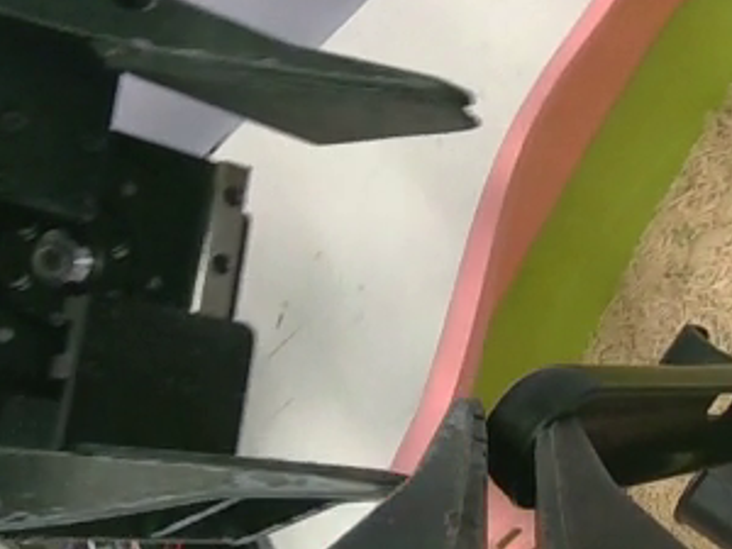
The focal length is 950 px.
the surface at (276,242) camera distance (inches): 26.0
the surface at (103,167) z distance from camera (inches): 9.9
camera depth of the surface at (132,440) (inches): 10.0
